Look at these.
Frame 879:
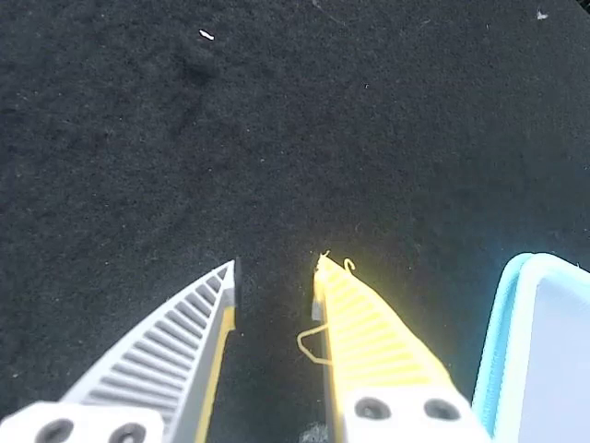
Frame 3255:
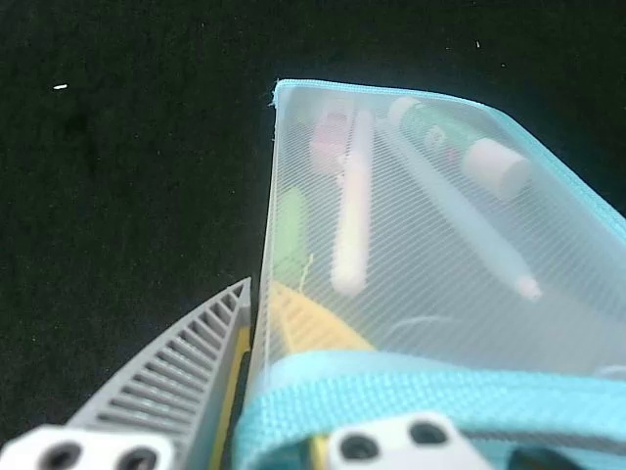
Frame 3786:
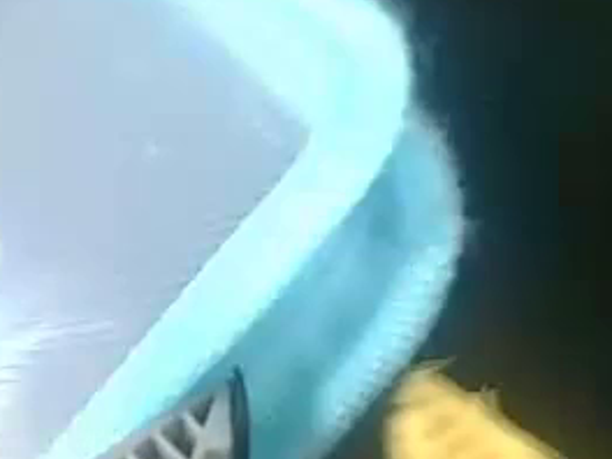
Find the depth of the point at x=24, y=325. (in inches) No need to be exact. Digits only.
8
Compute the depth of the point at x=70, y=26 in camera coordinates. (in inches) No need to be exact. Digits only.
9
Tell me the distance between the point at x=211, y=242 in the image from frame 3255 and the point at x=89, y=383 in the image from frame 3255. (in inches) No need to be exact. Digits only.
4
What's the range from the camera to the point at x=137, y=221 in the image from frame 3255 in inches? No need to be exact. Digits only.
10
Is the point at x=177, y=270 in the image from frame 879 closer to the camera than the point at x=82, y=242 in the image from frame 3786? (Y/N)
Y
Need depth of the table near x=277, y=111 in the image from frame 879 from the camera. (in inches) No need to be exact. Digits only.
8
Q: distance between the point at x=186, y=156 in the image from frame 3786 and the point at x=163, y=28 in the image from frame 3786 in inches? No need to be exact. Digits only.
1
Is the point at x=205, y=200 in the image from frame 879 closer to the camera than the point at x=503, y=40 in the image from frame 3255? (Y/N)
Y
